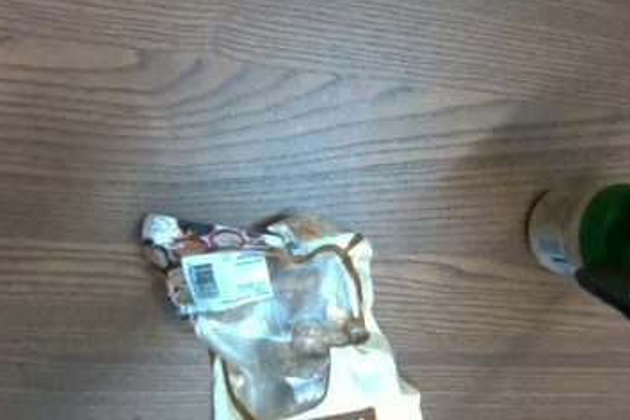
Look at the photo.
Does the white barcode label at (228, 276) have a width larger than 80 millimetres?
no
Give the depth of the packet relative to the camera. (Unit: mm)
369 millimetres
Give the depth of the white barcode label at (228, 276) relative to the camera. (Unit: mm)
347 millimetres
